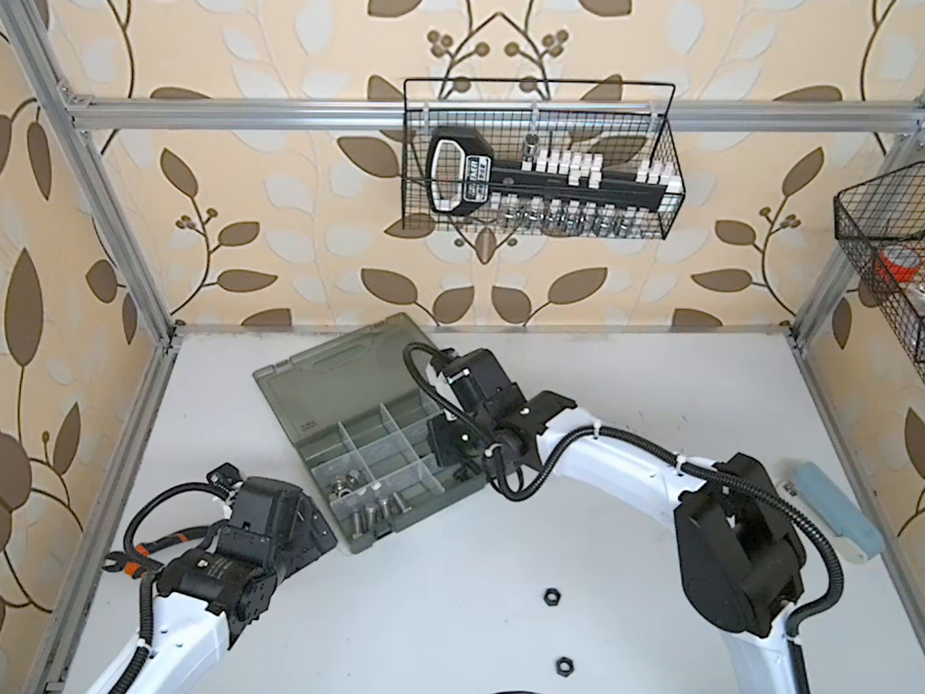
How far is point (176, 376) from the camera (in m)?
1.182
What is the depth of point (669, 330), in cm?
125.7
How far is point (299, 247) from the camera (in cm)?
112.1
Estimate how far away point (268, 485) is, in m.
0.638
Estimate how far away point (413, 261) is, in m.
1.143
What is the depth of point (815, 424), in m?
1.099
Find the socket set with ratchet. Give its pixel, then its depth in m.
(534, 191), 0.861 m
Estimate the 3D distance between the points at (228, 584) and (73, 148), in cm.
73.0
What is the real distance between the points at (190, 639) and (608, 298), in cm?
91.7
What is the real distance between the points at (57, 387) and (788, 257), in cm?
116.2
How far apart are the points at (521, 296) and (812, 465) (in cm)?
53.8
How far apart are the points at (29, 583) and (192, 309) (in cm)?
54.7
